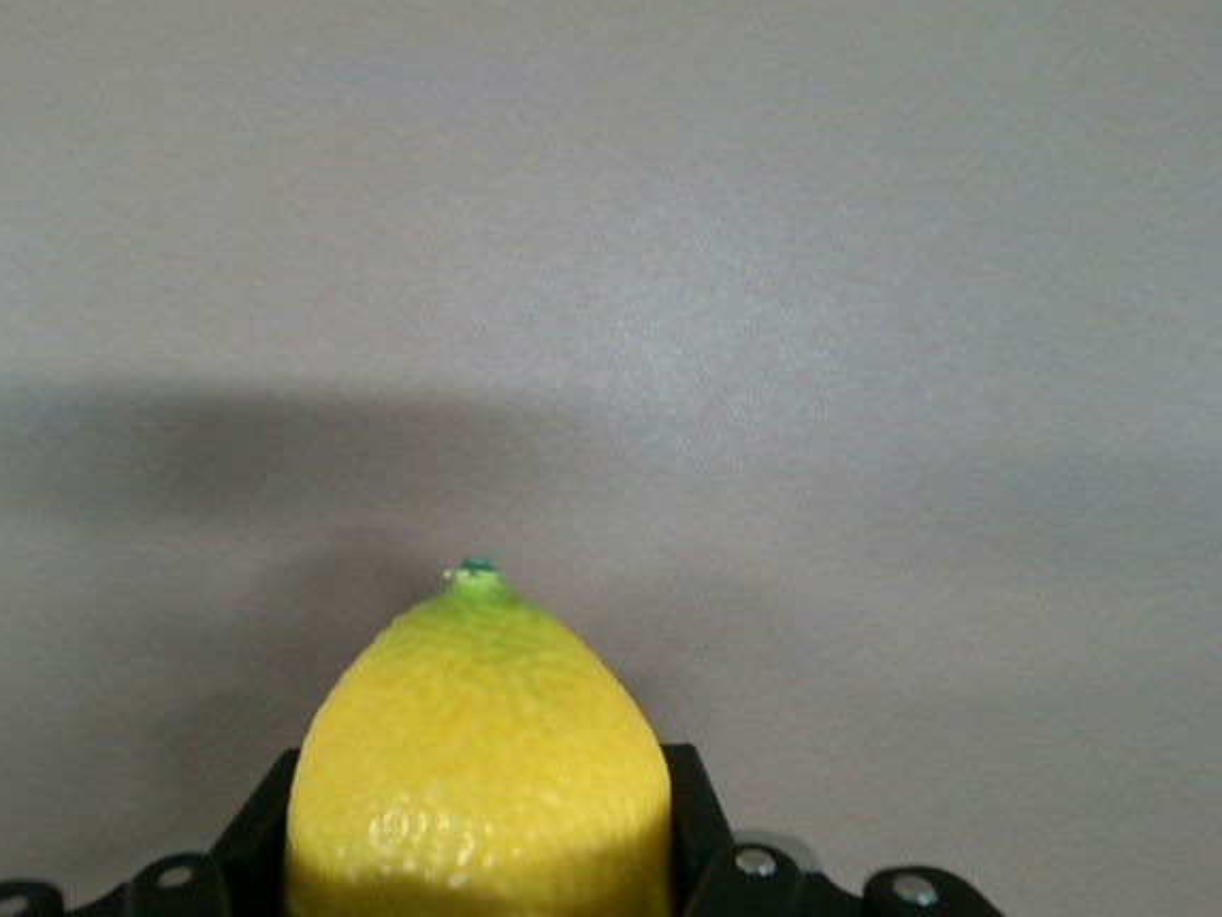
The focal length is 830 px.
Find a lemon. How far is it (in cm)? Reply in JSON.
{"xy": [480, 802], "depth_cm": 10.7}
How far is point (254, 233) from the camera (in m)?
0.189
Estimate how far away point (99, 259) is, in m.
0.187
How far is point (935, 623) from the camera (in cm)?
20.7
